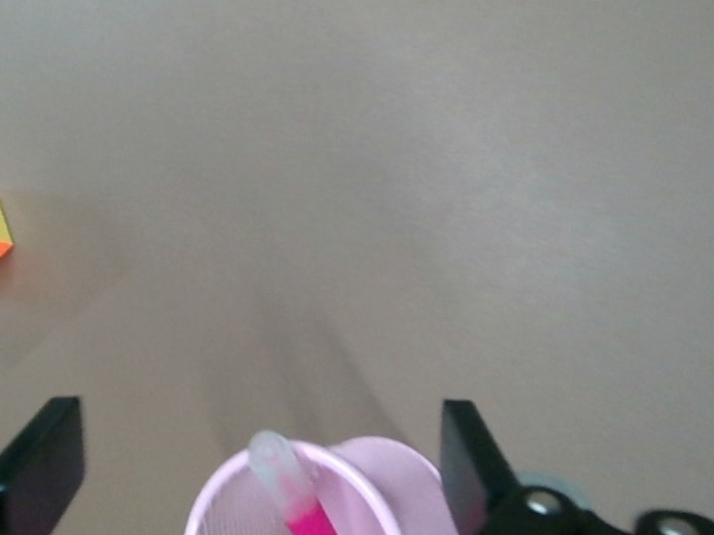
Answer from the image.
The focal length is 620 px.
Q1. does the pink marker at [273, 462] fall within 3 cm of gripper tips
A1. no

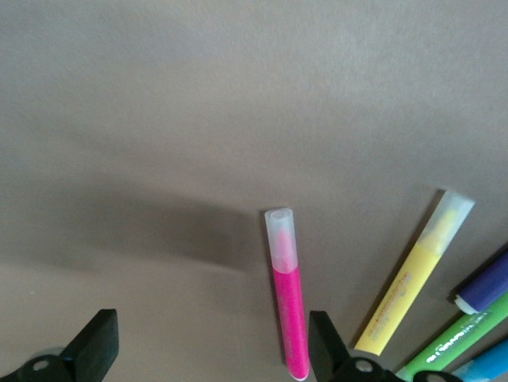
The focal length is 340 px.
Q2. does the blue marker at [489, 366] fall within 10 cm of gripper tips
A2. no

